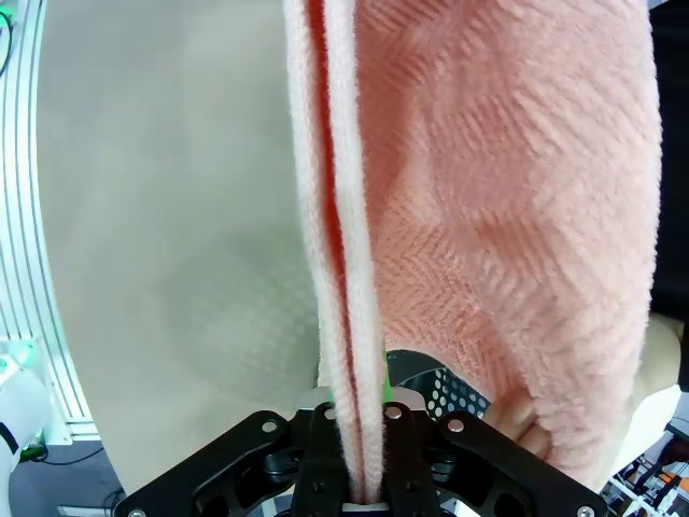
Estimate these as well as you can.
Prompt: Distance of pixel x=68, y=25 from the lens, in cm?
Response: 35.7 centimetres

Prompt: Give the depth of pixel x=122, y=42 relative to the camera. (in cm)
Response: 39.2 centimetres

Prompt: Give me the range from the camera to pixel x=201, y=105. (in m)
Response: 0.448 metres

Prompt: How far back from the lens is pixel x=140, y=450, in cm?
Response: 52.0 centimetres

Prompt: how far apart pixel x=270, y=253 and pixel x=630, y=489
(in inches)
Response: 144.4 inches

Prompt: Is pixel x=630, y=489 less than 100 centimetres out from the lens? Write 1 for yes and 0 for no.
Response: 0

